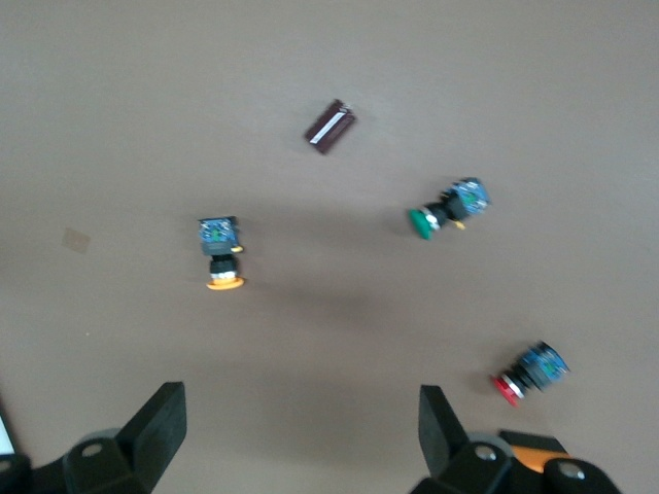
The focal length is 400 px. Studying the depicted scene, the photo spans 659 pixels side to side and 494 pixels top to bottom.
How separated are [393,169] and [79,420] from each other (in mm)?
503

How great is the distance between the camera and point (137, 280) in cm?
46.5

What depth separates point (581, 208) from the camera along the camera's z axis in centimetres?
43.5

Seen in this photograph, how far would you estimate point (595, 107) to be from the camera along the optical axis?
0.412 meters

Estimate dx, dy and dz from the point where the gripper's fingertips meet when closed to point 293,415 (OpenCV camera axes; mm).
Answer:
(-37, 150, 335)

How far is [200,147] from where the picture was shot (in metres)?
0.430

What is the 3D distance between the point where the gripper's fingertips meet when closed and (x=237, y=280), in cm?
29.5

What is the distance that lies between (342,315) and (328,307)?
1.9 centimetres

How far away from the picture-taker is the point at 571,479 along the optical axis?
93 millimetres

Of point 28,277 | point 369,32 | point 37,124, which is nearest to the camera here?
point 369,32

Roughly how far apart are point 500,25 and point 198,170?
0.348 m

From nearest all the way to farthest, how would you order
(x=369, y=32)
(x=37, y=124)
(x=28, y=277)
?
(x=369, y=32), (x=37, y=124), (x=28, y=277)

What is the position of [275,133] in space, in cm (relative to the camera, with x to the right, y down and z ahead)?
(-6.0, -12.3, 42.5)

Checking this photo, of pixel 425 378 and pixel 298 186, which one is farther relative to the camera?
pixel 425 378

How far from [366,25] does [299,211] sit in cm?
20.3

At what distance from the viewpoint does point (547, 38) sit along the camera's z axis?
1.310ft

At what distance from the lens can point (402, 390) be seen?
488 mm

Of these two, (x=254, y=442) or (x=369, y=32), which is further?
(x=254, y=442)

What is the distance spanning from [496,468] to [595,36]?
0.461 metres

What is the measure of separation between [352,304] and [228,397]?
0.651 feet

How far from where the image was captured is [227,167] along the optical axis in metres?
0.434

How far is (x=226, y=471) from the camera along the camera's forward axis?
0.519 meters

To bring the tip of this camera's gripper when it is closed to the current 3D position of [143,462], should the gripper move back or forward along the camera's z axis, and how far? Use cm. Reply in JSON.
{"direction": "back", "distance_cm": 4.7}

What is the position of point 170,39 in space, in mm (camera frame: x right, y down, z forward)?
(-166, -215, 407)

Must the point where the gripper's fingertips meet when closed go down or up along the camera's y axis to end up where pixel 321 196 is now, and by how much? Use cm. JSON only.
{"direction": "up", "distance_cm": 11.7}

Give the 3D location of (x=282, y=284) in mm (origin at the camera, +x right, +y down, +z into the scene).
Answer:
(-57, 42, 462)

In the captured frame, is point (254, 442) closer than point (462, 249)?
No
